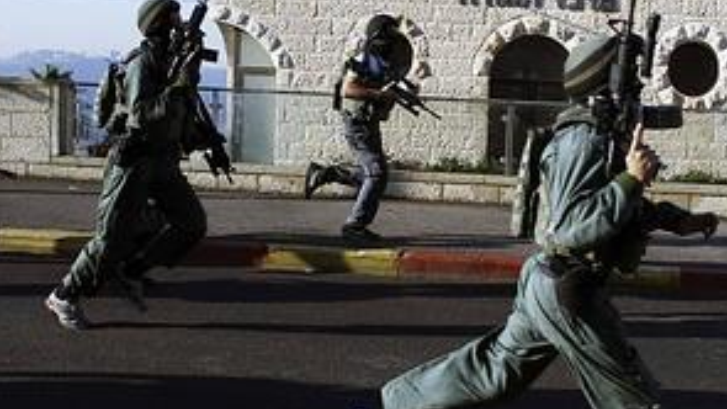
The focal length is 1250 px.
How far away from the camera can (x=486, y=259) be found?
9.60 m

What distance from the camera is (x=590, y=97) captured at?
13.1 feet

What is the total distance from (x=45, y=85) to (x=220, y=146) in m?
6.91

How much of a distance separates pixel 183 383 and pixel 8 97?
30.6 ft

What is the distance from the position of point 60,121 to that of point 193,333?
8.02 metres

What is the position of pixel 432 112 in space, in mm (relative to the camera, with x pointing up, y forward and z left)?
(961, 12981, -720)

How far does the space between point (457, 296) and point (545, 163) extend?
4.72m

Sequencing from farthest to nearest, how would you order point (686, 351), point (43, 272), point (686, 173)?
point (686, 173), point (43, 272), point (686, 351)

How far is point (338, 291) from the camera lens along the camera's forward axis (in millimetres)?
8731

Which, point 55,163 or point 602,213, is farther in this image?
point 55,163

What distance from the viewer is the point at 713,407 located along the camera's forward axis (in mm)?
5766

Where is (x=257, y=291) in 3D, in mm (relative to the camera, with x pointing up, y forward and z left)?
(-590, 8581, 706)

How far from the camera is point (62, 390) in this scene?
19.4 ft

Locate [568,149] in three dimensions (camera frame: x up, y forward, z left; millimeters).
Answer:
(174, 3882, -642)

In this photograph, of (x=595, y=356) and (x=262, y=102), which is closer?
(x=595, y=356)

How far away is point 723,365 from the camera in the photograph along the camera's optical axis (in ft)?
21.8

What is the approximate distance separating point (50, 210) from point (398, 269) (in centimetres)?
370

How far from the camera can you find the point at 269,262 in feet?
31.9

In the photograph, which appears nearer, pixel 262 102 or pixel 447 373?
pixel 447 373

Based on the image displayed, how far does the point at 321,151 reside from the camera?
13930mm

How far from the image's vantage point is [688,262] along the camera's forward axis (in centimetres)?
969

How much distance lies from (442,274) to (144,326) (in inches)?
116

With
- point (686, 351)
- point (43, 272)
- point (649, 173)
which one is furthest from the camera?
point (43, 272)
